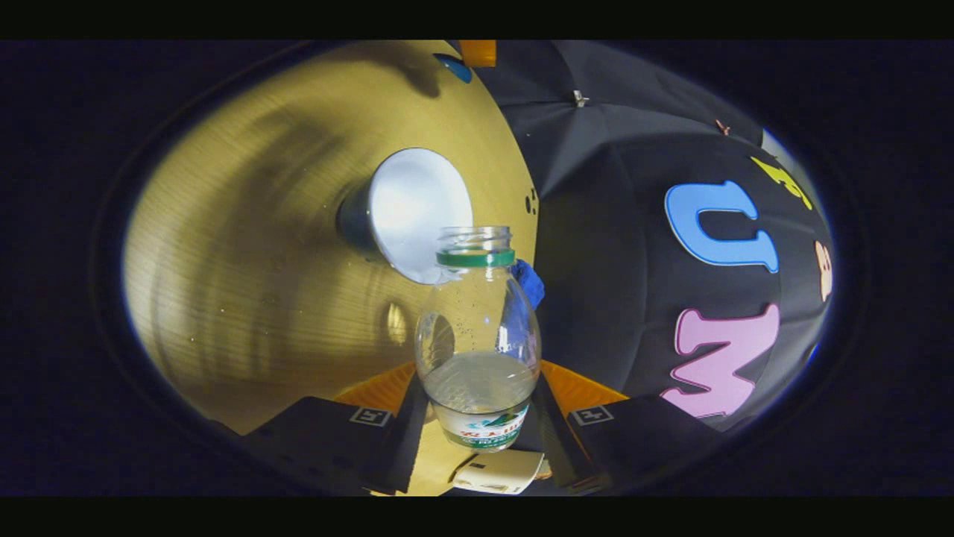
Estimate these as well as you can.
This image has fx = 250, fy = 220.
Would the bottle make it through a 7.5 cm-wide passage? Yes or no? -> yes
